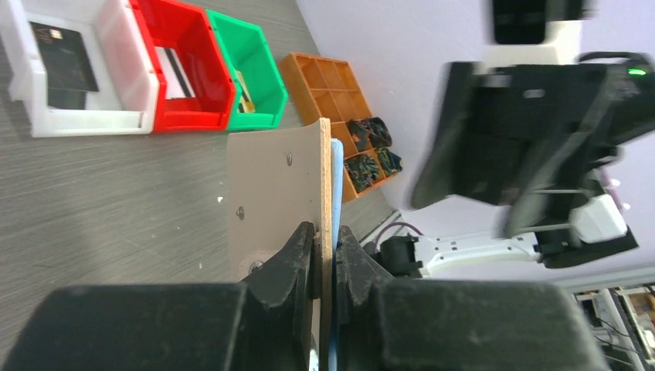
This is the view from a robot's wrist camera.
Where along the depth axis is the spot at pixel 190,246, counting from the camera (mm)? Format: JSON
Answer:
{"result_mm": 439}
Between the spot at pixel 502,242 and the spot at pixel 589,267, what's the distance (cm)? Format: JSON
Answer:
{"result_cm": 36.6}
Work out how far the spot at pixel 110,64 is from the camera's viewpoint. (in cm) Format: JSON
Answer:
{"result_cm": 42.6}
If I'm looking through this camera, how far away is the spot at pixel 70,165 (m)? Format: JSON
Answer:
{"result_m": 0.364}
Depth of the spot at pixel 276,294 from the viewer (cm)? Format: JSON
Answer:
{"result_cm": 7.1}
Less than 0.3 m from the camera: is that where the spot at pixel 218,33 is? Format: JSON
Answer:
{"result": false}
